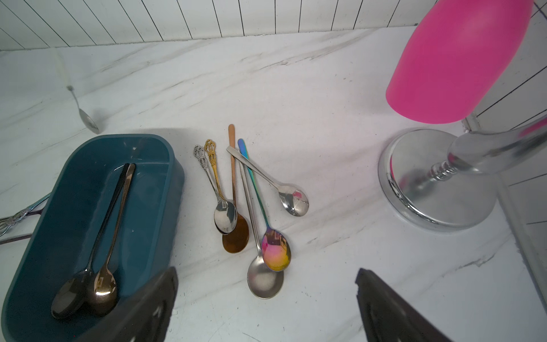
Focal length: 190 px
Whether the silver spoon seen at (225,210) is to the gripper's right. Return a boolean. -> false
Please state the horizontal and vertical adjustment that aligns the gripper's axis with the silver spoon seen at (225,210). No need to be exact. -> left by 2 inches, then down by 3 inches
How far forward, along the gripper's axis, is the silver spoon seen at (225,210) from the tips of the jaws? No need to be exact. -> 7 inches
